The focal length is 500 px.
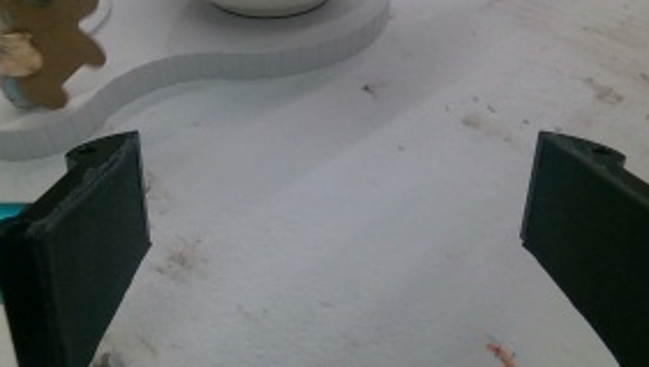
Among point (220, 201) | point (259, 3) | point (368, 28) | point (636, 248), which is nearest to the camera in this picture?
point (636, 248)

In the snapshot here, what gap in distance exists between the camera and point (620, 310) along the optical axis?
8.2 centimetres

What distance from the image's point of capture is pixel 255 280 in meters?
0.16

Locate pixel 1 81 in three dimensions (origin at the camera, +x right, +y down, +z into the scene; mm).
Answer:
(-127, -40, 185)

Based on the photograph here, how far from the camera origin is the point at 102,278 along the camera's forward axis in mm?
81

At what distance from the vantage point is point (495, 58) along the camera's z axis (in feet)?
0.88

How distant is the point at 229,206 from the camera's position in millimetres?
186

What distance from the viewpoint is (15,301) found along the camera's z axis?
0.07 m

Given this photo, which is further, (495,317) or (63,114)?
(63,114)

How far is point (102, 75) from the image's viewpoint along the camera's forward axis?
21.9 cm

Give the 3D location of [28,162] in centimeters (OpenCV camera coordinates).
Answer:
(-12.1, -0.8, 19.6)

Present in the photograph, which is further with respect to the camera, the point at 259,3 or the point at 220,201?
the point at 259,3

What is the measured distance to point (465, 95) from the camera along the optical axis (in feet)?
0.80

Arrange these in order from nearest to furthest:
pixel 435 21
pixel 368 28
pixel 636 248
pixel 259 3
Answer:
pixel 636 248 < pixel 259 3 < pixel 368 28 < pixel 435 21

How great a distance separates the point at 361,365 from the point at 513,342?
0.153 ft

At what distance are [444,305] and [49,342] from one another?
12.2 centimetres

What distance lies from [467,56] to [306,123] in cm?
10.5

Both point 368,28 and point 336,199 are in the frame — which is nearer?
point 336,199

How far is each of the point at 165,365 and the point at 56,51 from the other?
0.432 ft

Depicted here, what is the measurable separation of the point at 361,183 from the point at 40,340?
0.14 meters

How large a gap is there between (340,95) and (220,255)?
0.344 feet

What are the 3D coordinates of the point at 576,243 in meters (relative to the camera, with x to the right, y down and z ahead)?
(0.045, 0.011, 0.093)

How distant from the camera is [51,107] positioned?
19.9 cm
